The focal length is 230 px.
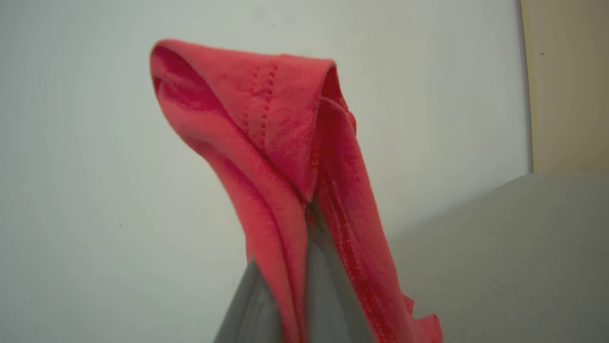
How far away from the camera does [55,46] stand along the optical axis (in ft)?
1.167

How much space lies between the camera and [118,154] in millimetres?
423
